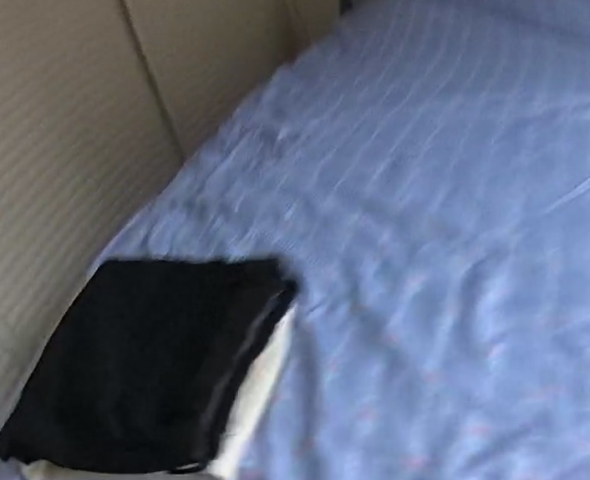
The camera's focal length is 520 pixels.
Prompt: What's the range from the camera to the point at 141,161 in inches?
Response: 62.3 inches

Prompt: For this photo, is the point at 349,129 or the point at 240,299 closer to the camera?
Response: The point at 240,299

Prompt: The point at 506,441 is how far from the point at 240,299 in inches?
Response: 11.3 inches

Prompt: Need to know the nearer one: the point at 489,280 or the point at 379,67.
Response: The point at 489,280

